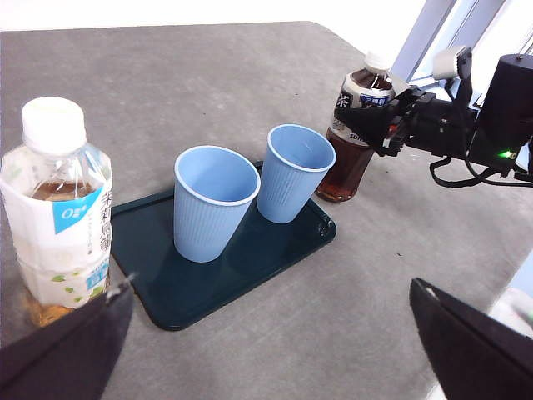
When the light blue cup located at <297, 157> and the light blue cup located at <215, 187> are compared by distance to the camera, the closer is the light blue cup located at <215, 187>.
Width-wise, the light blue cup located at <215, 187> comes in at 7.3 centimeters.
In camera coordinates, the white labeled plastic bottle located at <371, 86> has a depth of 45.9 centimeters.
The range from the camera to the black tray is 38.7 centimeters.
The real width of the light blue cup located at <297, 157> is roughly 7.0 centimeters.
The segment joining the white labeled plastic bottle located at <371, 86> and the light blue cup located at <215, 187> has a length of 22.4 centimeters.
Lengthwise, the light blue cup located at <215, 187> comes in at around 12.2 centimeters.
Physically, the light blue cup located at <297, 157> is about 12.3 centimeters in length.
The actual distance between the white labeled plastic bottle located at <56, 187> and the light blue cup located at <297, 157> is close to 31.8 centimeters.
